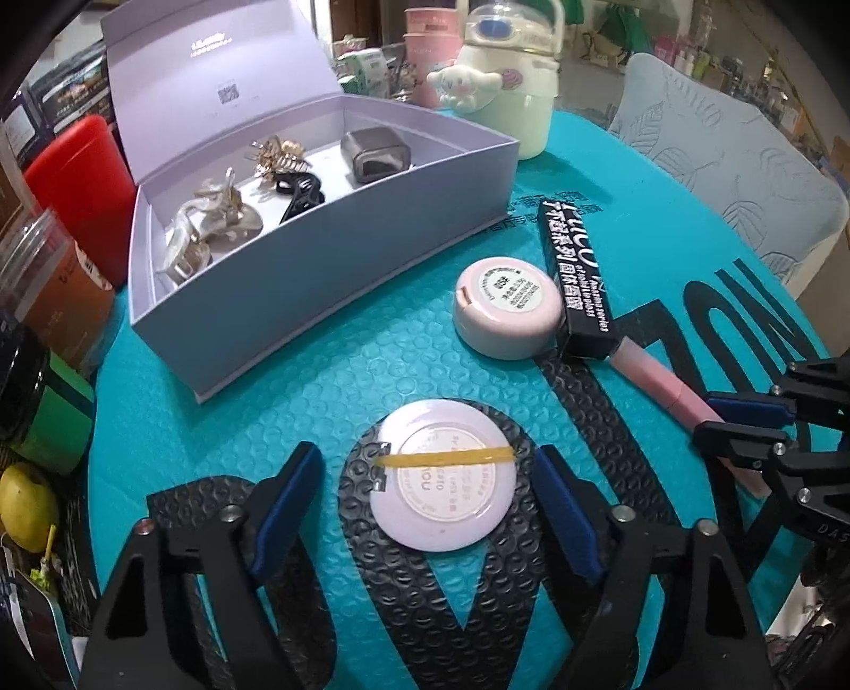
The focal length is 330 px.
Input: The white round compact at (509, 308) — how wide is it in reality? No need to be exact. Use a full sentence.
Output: The breadth of the white round compact at (509, 308) is about 5 centimetres.
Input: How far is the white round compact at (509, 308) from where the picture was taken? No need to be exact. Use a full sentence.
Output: In this image, the depth of the white round compact at (509, 308) is roughly 13 centimetres.
